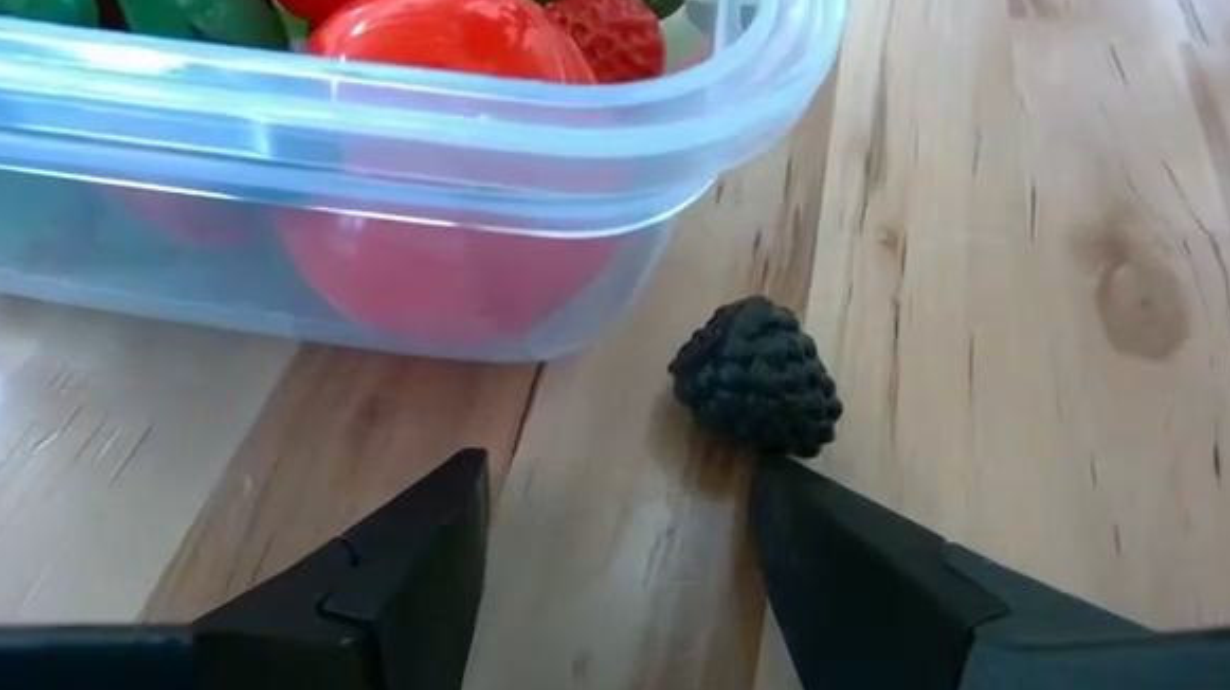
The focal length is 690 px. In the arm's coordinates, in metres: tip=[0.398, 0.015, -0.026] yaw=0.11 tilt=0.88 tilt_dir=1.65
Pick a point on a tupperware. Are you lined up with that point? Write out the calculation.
Tupperware: pixel (526, 185)
Going straight down, the gripper lands at: (633, 491)
Error right in the image ≈ -0.016 m
Error up in the image ≈ 0.016 m
Image right, in the arm's axes = (cos(yaw), sin(yaw)) = (cos(0.11), sin(0.11)) = (0.994, 0.110)
Image up, in the arm's axes = (-sin(yaw), cos(yaw)) = (-0.110, 0.994)
Move = error right × image right + error up × image up = -0.016 × (0.994, 0.110) + 0.016 × (-0.110, 0.994) = (-0.018, 0.014) m
Goal = tip + move = (0.398, 0.015) + (-0.018, 0.014) = (0.380, 0.029) m
Length of the move = √((-0.018)² + 0.014²) = 0.023 m
Lined up (within 0.02 m)? 0.023 ≥ 0.02, so no
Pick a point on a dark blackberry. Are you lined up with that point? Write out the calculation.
Dark blackberry: pixel (756, 379)
Going straight down, the gripper lands at: (633, 491)
Error right in the image ≈ 0.017 m
Error up in the image ≈ 0.012 m
Image right, in the arm's axes = (cos(yaw), sin(yaw)) = (cos(0.11), sin(0.11)) = (0.994, 0.110)
Image up, in the arm's axes = (-sin(yaw), cos(yaw)) = (-0.110, 0.994)
Move = error right × image right + error up × image up = 0.017 × (0.994, 0.110) + 0.012 × (-0.110, 0.994) = (0.016, 0.014) m
Goal = tip + move = (0.398, 0.015) + (0.016, 0.014) = (0.414, 0.029) m
Length of the move = √(0.016² + 0.014²) = 0.021 m
Lined up (within 0.02 m)? 0.021 ≥ 0.02, so no
